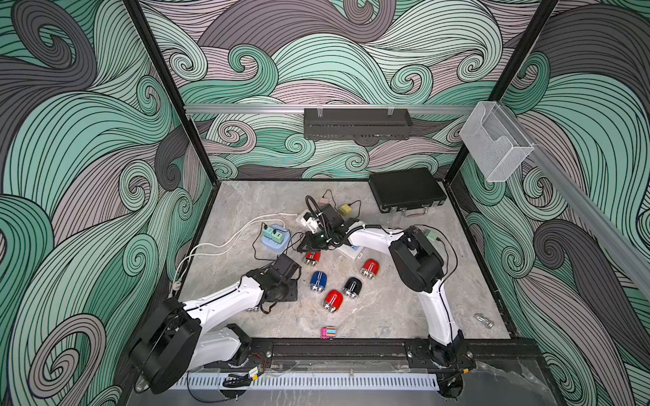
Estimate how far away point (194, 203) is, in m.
1.10
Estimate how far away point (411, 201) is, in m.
1.08
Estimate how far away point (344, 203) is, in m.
1.14
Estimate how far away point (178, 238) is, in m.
0.98
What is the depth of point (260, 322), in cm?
81.9
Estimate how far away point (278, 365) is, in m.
0.74
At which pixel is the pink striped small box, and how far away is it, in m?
(326, 333), 0.766 m
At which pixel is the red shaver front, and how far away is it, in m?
(333, 300), 0.829 m
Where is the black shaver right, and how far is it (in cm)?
(352, 288), 85.5 cm
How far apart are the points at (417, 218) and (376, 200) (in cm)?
19.2
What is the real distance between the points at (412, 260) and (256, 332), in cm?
56.0
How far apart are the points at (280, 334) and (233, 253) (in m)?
0.36
